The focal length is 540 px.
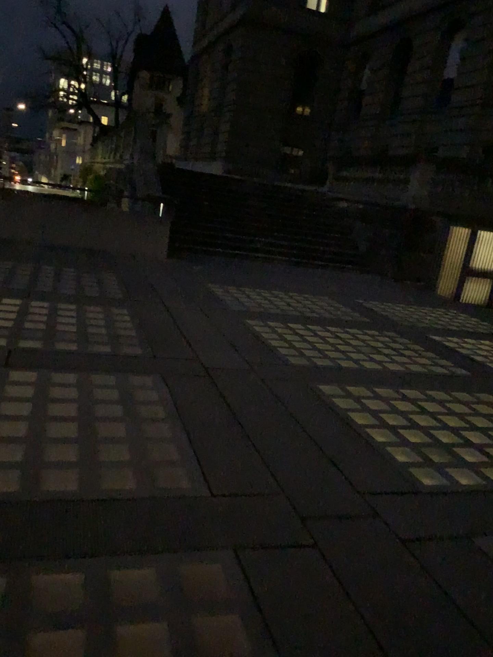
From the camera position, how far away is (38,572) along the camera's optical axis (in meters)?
1.98

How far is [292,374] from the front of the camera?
459 cm

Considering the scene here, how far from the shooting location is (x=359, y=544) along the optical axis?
8.11ft

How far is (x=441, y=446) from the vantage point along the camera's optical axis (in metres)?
3.69

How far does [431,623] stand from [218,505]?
1017 mm

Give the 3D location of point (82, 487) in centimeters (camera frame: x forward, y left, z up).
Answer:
(257, 77, -79)

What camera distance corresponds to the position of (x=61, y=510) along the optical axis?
7.68 feet

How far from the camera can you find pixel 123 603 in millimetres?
1899

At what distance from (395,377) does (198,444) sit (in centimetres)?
246

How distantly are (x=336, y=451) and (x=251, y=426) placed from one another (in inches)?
22.0

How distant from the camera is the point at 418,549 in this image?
8.23 ft

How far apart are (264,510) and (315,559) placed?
37 cm

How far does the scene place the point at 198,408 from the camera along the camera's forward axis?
364cm

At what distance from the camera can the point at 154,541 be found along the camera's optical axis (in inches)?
88.7

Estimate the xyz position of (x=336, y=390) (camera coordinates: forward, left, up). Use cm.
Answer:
(441, -74, -56)

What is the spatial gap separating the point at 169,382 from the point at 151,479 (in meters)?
1.32

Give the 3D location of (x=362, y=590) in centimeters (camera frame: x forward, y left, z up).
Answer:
(218, -47, -108)
